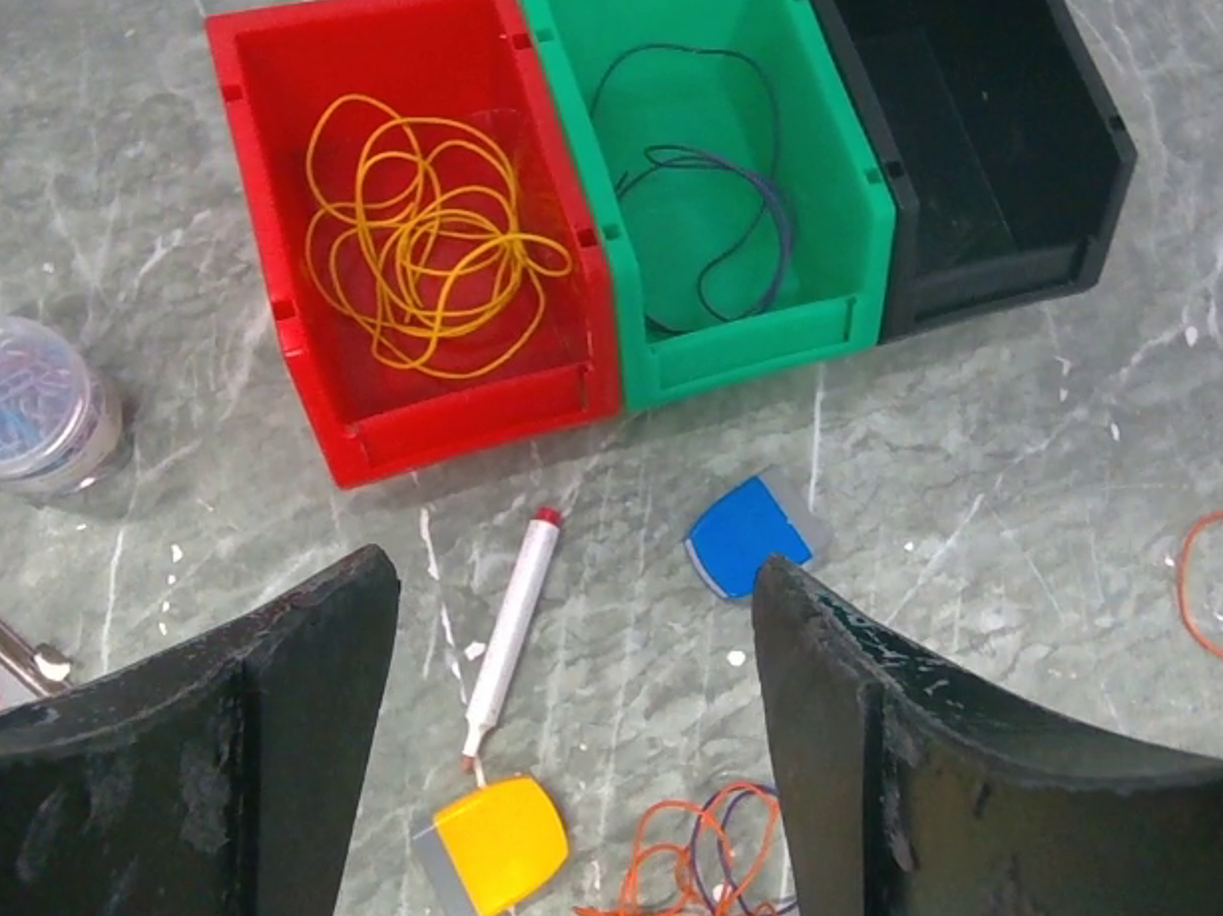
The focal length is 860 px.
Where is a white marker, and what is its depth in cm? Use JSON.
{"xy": [508, 626], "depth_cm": 35.6}
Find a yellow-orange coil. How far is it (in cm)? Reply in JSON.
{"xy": [421, 231], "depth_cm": 38.8}
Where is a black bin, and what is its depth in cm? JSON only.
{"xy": [980, 142], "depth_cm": 44.2}
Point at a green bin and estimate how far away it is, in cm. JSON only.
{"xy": [853, 202], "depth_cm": 35.6}
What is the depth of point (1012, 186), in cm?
43.1
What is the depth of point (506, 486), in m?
0.38
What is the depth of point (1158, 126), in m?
0.47
